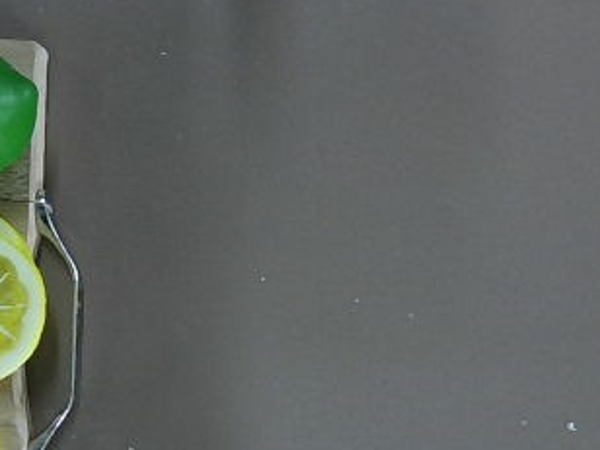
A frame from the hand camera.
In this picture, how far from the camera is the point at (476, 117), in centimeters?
37.4 cm.

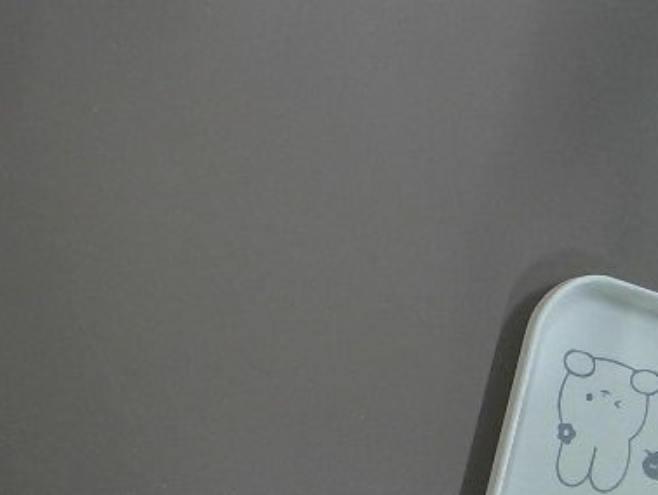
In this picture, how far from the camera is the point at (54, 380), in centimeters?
30.2 cm.

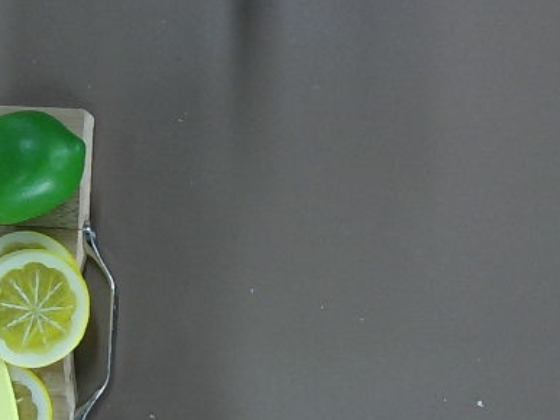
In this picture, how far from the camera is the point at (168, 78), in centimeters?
37.4 cm.

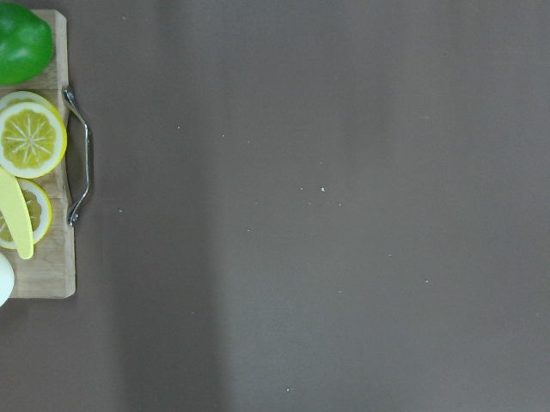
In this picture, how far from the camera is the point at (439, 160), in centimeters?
34.8 cm.

